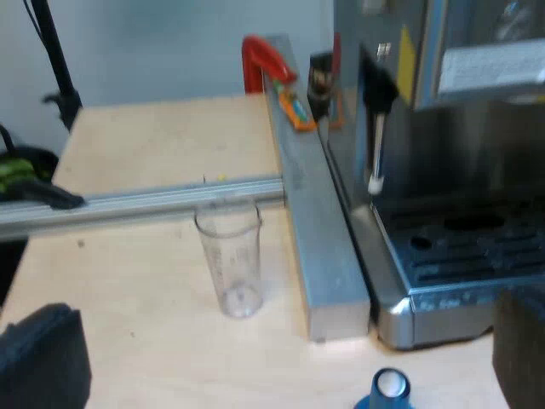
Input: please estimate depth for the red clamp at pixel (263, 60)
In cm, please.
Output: approx. 73.2 centimetres
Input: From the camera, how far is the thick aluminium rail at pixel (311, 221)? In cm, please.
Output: approx. 49.3 centimetres
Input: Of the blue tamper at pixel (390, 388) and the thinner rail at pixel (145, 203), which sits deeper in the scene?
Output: the thinner rail
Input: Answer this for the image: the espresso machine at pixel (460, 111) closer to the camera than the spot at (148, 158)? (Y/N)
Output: Y
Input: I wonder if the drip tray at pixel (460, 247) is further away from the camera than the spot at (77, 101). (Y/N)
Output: N
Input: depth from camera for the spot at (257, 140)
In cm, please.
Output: approx. 69.3 centimetres
